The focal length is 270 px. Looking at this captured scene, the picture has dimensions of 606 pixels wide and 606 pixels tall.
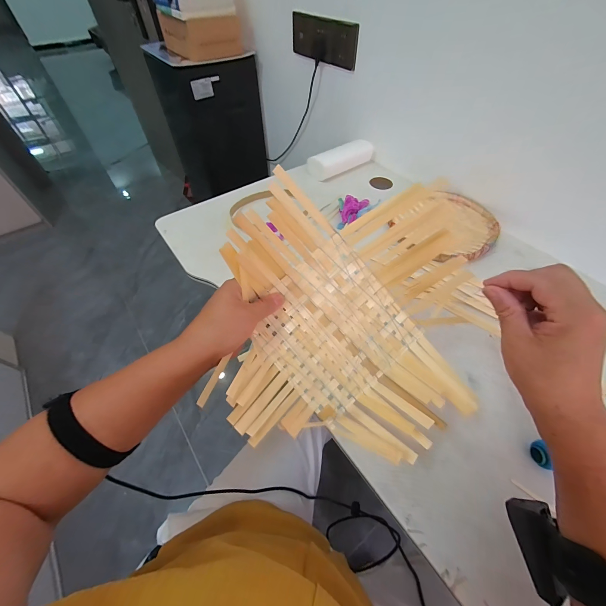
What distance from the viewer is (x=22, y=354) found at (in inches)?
46.51

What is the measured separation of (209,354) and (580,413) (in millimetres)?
313

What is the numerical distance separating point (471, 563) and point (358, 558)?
2.269ft

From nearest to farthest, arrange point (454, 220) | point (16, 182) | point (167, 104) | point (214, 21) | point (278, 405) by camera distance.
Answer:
point (278, 405) < point (454, 220) < point (214, 21) < point (167, 104) < point (16, 182)

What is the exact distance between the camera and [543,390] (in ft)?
0.72

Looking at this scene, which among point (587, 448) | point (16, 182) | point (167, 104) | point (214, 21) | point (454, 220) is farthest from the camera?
point (16, 182)

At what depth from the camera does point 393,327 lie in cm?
33.8

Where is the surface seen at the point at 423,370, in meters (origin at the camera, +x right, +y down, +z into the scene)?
(0.140, 0.078, 0.318)

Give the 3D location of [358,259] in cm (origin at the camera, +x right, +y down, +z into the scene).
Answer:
(6.7, -5.2, 32.9)

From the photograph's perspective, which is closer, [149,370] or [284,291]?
[149,370]

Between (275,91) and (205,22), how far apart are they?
0.28 metres

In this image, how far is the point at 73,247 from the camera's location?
1.59 meters

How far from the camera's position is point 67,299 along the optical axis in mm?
1333

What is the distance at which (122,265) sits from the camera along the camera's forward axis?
1.53 m

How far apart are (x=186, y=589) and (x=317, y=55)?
1.05 m

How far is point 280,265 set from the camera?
32.1cm

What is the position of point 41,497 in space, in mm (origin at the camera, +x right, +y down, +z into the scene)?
(-226, 169, 238)

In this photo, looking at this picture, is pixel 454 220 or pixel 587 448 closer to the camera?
pixel 587 448

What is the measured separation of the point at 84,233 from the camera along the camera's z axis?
1.69 meters

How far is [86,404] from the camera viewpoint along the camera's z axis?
10.30 inches

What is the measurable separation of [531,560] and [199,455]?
3.279 feet

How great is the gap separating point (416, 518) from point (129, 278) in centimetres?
159.9

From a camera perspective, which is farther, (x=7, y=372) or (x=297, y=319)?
(x=7, y=372)
